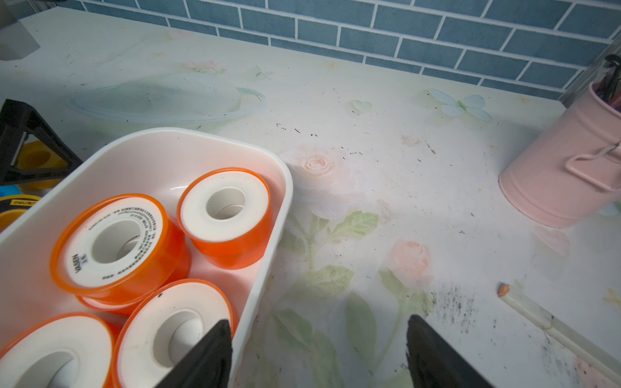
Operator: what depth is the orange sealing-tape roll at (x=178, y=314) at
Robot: The distance from the camera to the orange sealing-tape roll at (x=178, y=314) comes out to 0.157m.
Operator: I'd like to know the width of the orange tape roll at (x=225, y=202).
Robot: The span of the orange tape roll at (x=225, y=202) from edge to edge is 0.070m.
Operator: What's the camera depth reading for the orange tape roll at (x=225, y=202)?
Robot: The image puts the orange tape roll at (x=225, y=202) at a depth of 0.199m.
